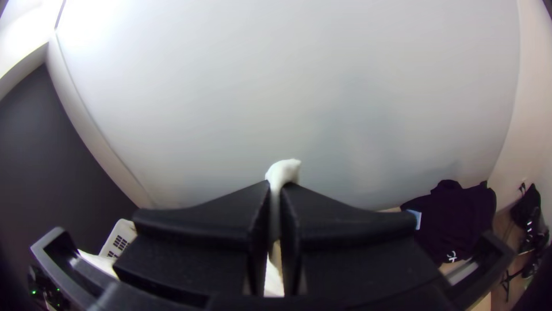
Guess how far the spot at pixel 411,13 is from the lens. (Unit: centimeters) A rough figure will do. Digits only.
28
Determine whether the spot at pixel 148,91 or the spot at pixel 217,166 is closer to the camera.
spot at pixel 148,91
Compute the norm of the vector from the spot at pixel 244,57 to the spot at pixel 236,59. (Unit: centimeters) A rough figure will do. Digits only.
2
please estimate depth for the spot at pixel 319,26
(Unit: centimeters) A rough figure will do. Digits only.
35
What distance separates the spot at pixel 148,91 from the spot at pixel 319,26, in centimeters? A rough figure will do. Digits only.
56
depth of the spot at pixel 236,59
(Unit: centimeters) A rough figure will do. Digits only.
43
